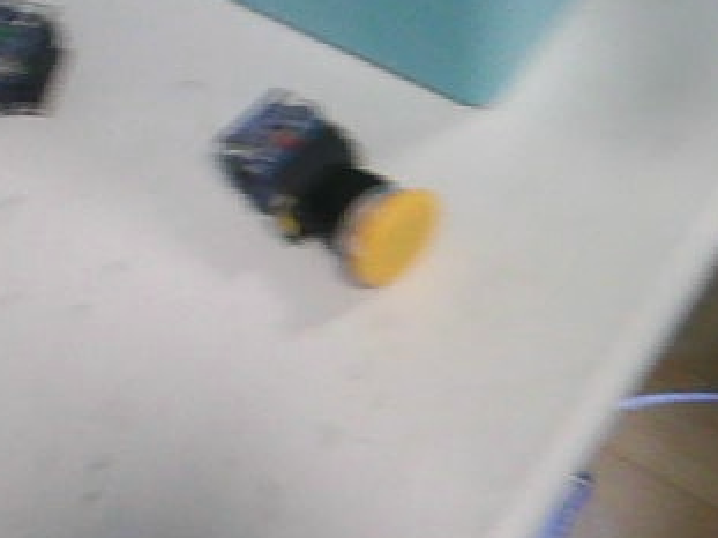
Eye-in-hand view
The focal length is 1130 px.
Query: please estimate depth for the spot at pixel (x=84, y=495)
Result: approximately 38.2 cm
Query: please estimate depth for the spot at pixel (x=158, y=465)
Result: approximately 38.4 cm
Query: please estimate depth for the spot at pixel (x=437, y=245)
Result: approximately 40.9 cm
